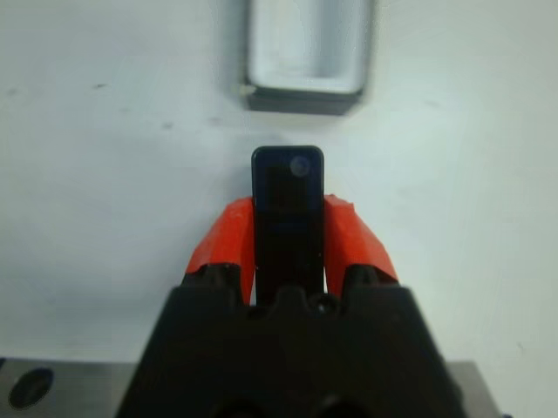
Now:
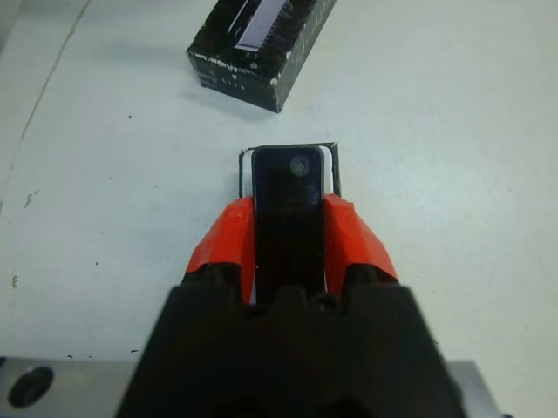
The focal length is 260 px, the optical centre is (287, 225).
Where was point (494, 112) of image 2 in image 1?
out of view
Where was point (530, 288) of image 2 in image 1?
[521, 71]
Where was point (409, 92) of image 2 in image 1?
out of view
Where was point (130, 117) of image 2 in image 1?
out of view
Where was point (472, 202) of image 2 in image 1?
out of view
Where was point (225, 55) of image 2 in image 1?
out of view
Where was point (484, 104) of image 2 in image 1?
out of view
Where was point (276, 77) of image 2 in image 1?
out of view
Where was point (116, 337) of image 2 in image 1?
[71, 72]
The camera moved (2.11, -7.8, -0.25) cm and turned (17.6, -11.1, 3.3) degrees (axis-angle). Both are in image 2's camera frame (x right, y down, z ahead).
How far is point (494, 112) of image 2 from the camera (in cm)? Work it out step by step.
Match in image 1: out of view, so can't triangulate
Depth ≈ 14.4 cm
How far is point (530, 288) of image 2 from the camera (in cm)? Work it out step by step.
Match in image 1: (521, 71)
Lens distortion: too large to triangulate
Depth ≈ 12.5 cm
